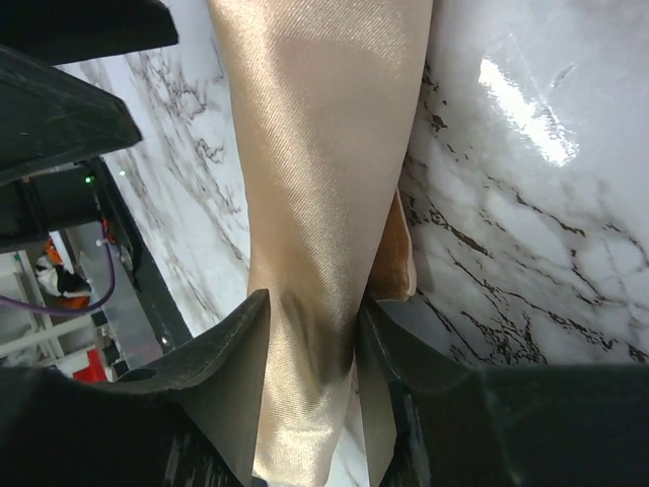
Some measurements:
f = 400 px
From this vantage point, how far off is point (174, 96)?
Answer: About 22.8 centimeters.
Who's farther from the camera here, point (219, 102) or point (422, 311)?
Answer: Point (219, 102) lies farther out.
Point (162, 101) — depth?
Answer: 24.5 centimeters or so.
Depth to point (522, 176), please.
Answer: I'd say 9.2 centimeters.
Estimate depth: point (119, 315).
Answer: That's 66.9 centimeters.
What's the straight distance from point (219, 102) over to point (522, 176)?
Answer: Estimated: 14.8 centimeters.
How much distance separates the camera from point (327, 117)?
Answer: The depth is 9.2 centimeters.
